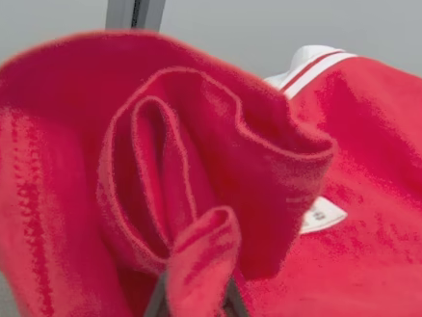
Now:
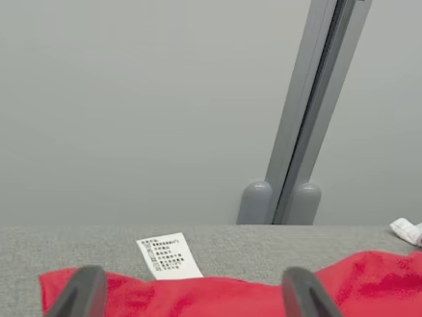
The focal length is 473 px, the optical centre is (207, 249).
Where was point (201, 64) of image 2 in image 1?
out of view
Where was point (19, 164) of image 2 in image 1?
out of view
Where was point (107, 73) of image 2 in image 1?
out of view
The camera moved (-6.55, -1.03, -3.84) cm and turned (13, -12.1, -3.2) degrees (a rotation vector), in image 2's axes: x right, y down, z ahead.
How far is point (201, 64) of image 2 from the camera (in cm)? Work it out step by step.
In image 1: out of view, so can't triangulate
Depth ≈ 51.1 cm
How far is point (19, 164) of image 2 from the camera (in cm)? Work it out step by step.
In image 1: out of view, so can't triangulate
Depth ≈ 55.4 cm
